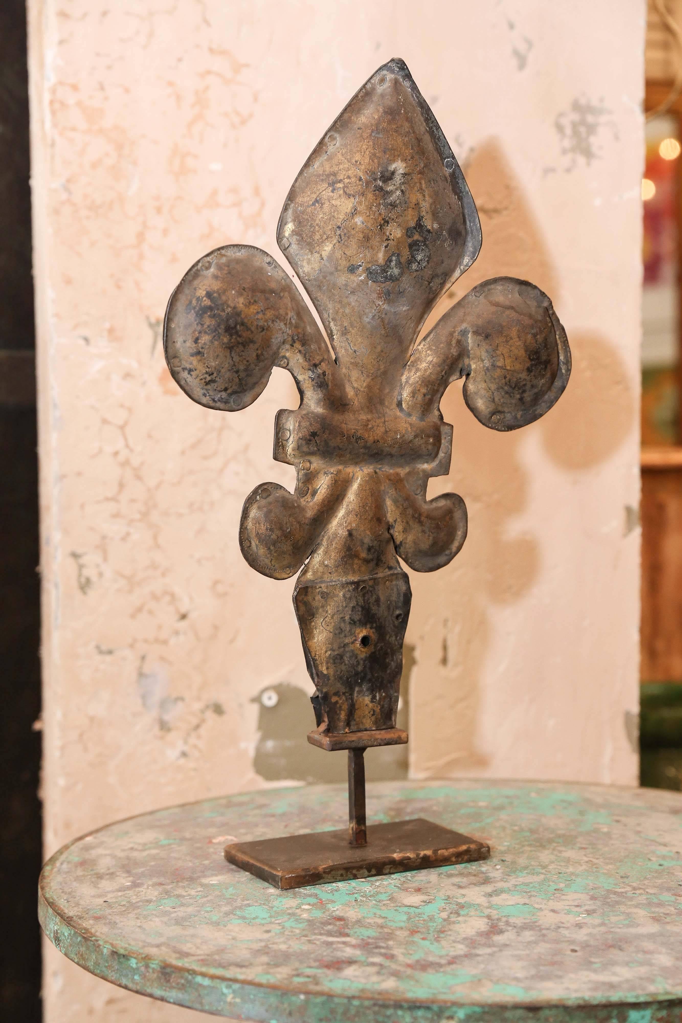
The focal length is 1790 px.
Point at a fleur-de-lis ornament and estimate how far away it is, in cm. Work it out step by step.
Position in the image: (363, 383)
Opposite edges: (343, 746), (383, 66)
Size in pixels = √((383 - 343)² + (746 - 66)²) = 681 px
Real size ≈ 46.7 cm
Distance from the camera = focal length · real size / size in pixels = 1790 · 46.7 / 681 = 122.8 cm
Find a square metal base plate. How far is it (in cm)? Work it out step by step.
Position in the image: (354, 858)
Opposite edges: (229, 863), (487, 844)
Size in pixels = √((487 - 229)² + (863 - 844)²) = 259 px
Real size ≈ 17.5 cm
Distance from the camera = focal length · real size / size in pixels = 1790 · 17.5 / 259 = 120.9 cm
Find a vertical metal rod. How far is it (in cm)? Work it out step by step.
Position in the image: (357, 797)
Opposite edges: (355, 750), (358, 844)
Size in pixels = √((358 - 355)² + (844 - 750)²) = 94 px
Real size ≈ 6.5 cm
Distance from the camera = focal length · real size / size in pixels = 1790 · 6.5 / 94 = 123.8 cm
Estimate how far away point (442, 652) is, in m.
1.68
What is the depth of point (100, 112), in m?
1.57
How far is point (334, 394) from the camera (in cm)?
123.0
